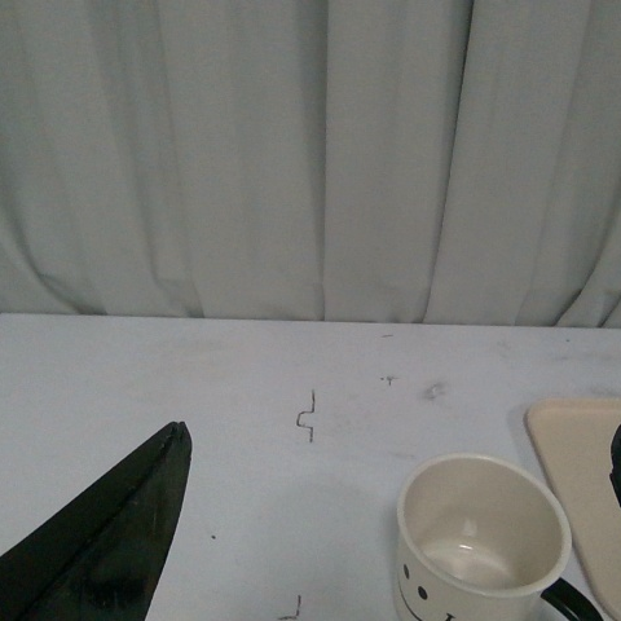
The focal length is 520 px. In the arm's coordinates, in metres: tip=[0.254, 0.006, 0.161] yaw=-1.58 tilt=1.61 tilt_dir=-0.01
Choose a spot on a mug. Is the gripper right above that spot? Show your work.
Mug: pixel (479, 545)
Going straight down, the gripper lands: below the image
Gap right in the image ≈ 0.096 m
Gap up in the image ≈ 0.168 m
Image right, in the arm's axes = (cos(yaw), sin(yaw)) = (cos(-1.58), sin(-1.58)) = (-0.009, -1.000)
Image up, in the arm's axes = (-sin(yaw), cos(yaw)) = (1.000, -0.009)
Move = gap right · image right + gap up · image up = 0.096 · (-0.009, -1.000) + 0.168 · (1.000, -0.009) = (0.167, -0.098) m
Goal = tip + move = (0.254, 0.006) + (0.167, -0.098) = (0.421, -0.092) m
Length of the move = √(0.167² + (-0.098)²) = 0.194 m
Lined up (within 0.02 m)? 0.194 ≥ 0.02, so no
